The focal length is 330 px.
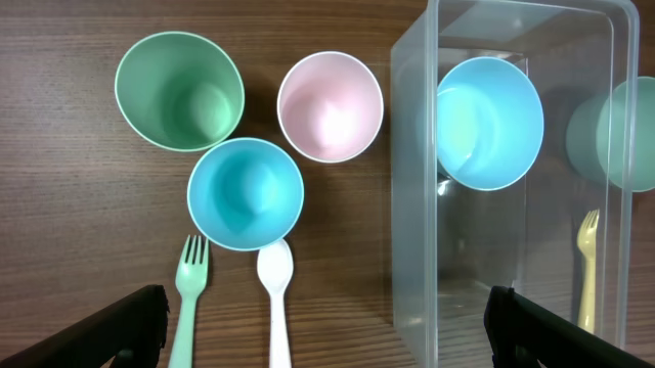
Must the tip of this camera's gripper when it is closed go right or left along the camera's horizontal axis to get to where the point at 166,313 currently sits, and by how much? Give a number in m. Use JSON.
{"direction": "left", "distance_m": 0.047}

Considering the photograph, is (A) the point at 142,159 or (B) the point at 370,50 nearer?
(A) the point at 142,159

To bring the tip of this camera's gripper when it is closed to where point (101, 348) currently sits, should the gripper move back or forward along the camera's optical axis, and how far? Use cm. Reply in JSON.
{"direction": "back", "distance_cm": 2.6}

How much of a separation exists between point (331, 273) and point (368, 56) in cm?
21.5

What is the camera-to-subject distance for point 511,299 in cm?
8.3

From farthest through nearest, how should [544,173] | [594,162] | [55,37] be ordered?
[544,173] > [594,162] > [55,37]

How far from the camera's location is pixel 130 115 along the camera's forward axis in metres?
0.21

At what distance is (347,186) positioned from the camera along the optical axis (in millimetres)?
324

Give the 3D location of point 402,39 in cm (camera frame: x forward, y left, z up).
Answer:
(29.5, -6.6, 13.0)

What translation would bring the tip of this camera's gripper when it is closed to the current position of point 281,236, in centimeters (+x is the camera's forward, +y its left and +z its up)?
(12.9, 3.0, -0.1)

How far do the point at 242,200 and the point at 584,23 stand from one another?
1.106 feet

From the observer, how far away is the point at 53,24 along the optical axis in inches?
10.37

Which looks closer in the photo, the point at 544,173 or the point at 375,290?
the point at 375,290

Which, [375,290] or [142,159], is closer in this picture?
[142,159]

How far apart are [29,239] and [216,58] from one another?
0.22 meters

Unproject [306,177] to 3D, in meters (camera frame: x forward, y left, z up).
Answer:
(0.315, 0.021, 0.007)

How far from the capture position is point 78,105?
27.0 centimetres

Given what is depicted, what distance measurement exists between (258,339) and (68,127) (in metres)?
0.25

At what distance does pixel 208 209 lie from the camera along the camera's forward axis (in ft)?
0.79

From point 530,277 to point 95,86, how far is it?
18.78 inches

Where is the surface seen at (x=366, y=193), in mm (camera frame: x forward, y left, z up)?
(329, -38, -9)

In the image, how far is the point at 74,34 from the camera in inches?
10.51

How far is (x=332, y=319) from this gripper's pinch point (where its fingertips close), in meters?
0.25

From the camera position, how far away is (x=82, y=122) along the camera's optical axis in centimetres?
27.2

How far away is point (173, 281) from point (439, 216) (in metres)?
0.27

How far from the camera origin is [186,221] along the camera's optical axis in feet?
0.96

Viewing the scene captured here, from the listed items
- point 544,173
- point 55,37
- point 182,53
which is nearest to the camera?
point 182,53
